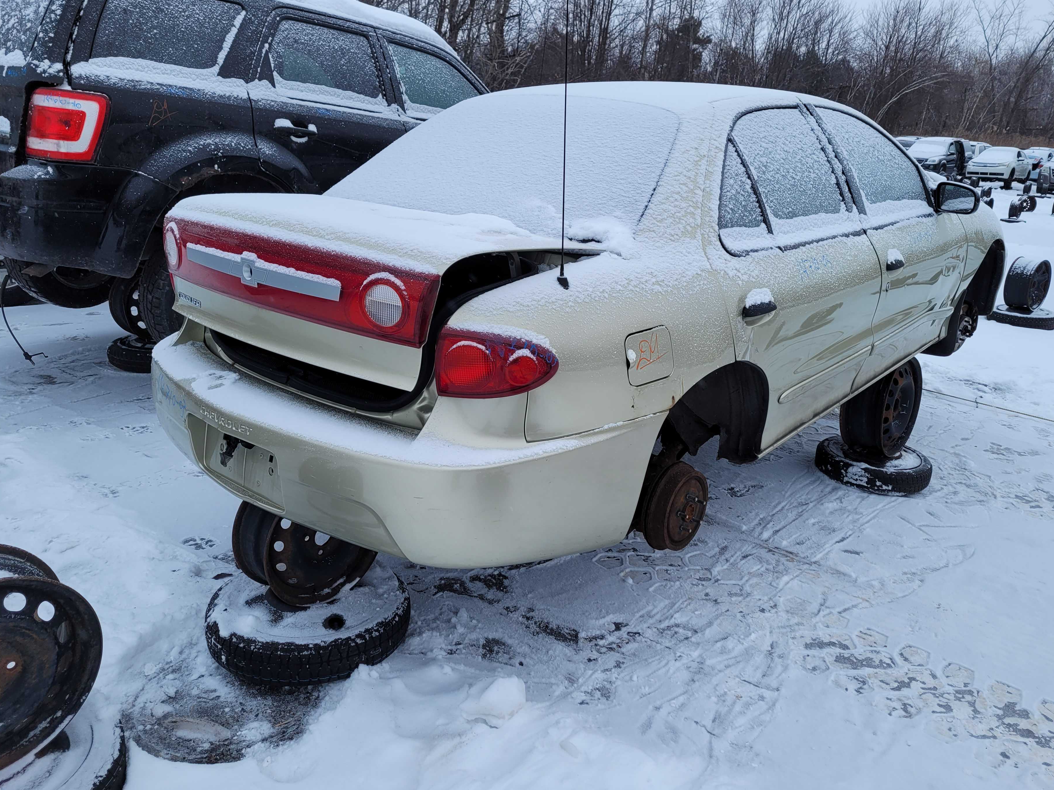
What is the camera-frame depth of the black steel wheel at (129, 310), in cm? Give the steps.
Edge pixels: (135, 275), (148, 338)
Real size across the line of sight ≈ 36.7 cm
Size in pixels = √((148 - 135)² + (338 - 275)²) = 64 px
Focal length ≈ 740 px
Depth = focal length × real size / size in pixels = 740 × 36.7 / 64 = 424.3 cm
